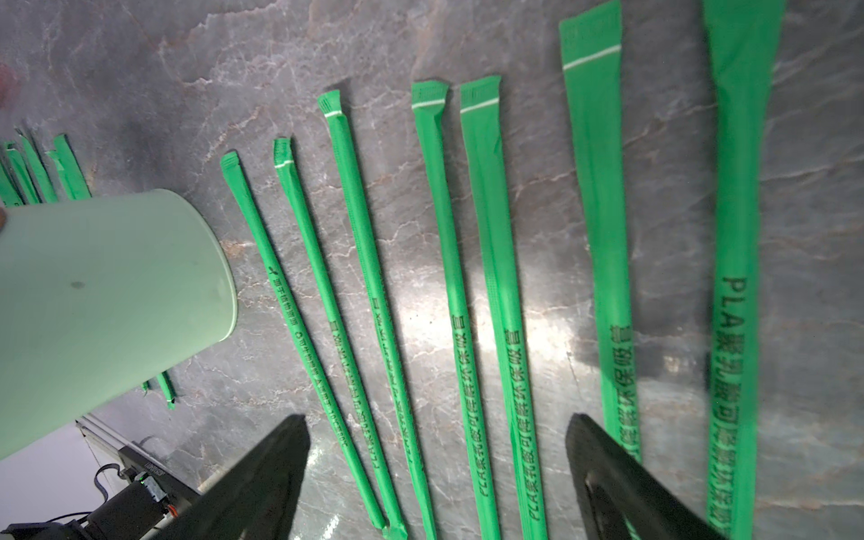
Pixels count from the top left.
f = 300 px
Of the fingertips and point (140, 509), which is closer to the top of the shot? The fingertips.
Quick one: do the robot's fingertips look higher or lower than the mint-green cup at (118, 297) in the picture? Lower.
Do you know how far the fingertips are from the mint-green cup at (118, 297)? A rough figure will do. 7 in.
